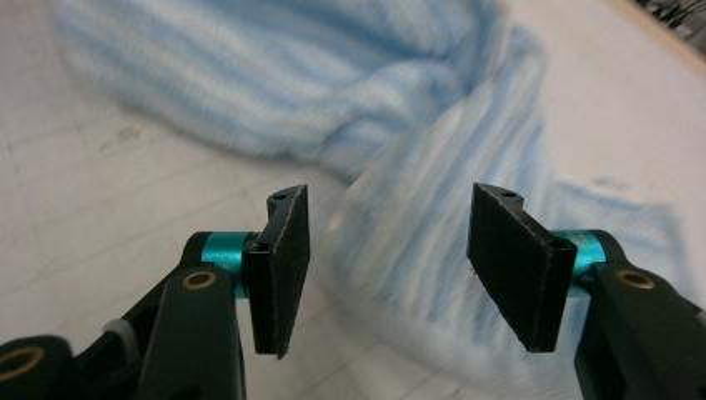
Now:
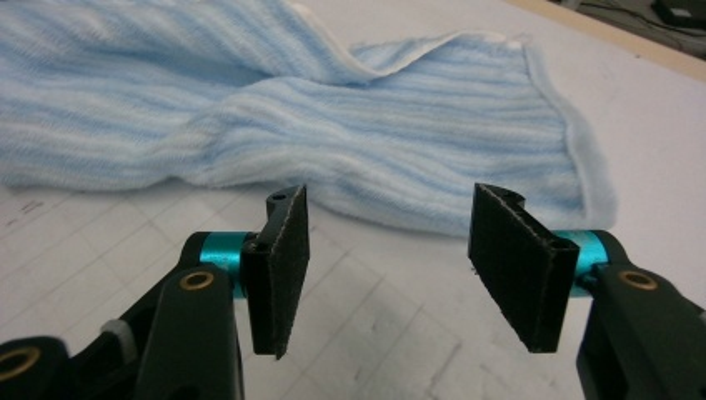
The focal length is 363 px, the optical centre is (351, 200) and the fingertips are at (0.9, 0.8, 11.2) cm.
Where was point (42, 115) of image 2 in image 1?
[180, 42]
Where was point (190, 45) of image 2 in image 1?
[349, 10]
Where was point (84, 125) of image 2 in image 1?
[218, 68]
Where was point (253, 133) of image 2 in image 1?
[378, 133]
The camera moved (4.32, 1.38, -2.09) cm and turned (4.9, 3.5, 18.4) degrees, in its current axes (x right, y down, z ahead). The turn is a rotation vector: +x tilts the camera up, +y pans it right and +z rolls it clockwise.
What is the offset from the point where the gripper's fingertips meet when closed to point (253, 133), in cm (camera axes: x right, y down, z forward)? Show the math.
Match in image 1: (378, 133)
Lens distortion: small
With the camera's turn undone = (378, 133) rotated by (-4.9, -3.5, -18.4) degrees = (339, 163)
Parallax in x = 339 - 253 = 86 px
Pixels from centre = 339 - 351 = -12 px
Depth = (focal length * move right - pixels from centre * move ahead) / parallax = (363 * 4.32 - (-12) * (-2.09)) / 86 = (1568.16 - 25.08) / 86 = 1543.08 / 86 = 17.9 cm
Right of the camera = (x - centre x) * depth / focal length = (253 - 351) * 17.9 / 363 = -4.8 cm
Down from the camera = (y - centre y) * depth / focal length = (133 - 200) * 17.9 / 363 = -3.3 cm
Offset = (right, down, depth) - fingertips = (-4.8, -3.3, 17.9) - (0.9, 0.8, 11.2) = (-5.7, -4.1, 6.7) cm
Between the fingers? no
